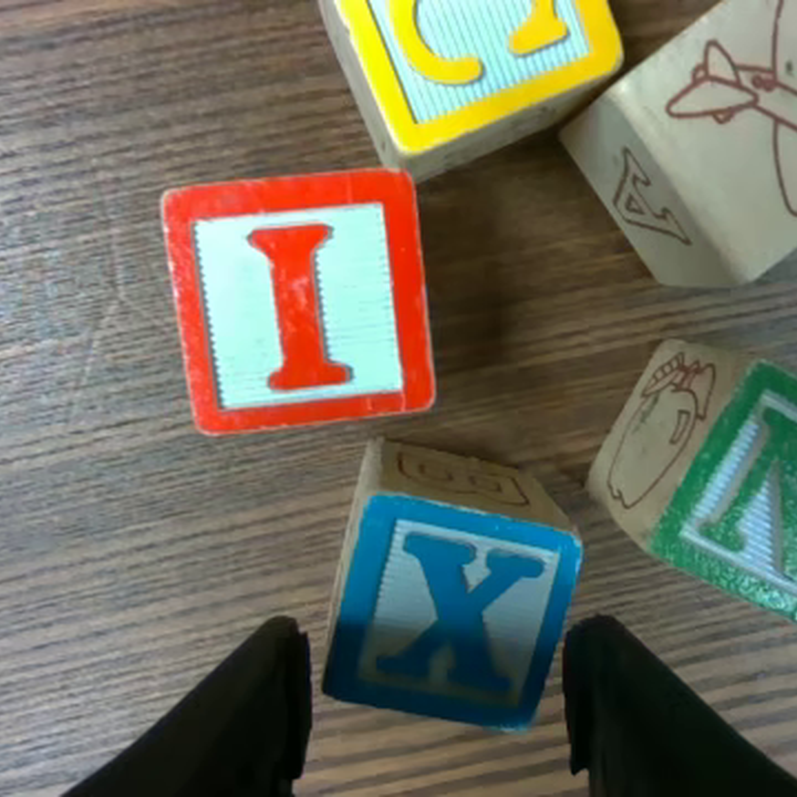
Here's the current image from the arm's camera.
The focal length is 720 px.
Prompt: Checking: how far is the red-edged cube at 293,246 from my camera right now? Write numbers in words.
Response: eight centimetres

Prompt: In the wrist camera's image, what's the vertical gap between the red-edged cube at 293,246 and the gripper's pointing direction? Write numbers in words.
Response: five centimetres up

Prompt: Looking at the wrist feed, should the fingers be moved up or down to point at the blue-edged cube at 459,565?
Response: up

